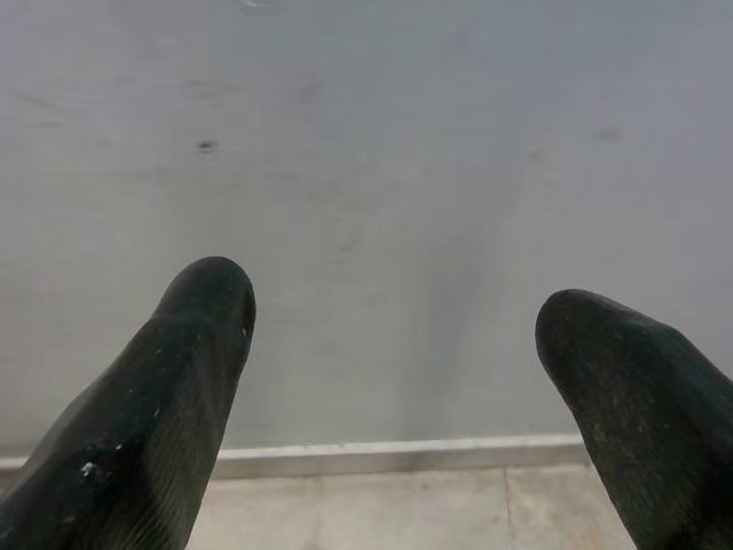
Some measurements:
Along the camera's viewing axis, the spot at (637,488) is 7.0 cm out.
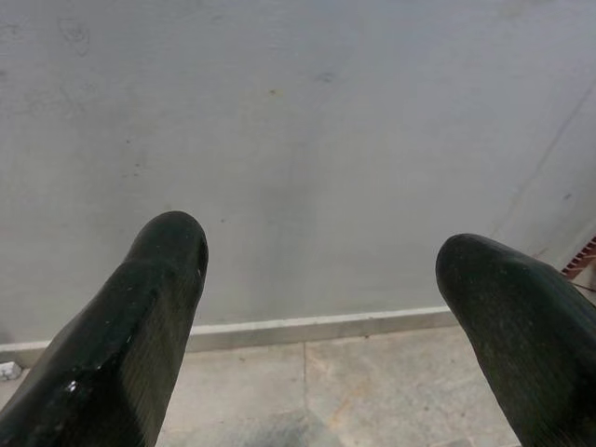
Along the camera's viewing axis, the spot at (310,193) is 67.4 cm out.
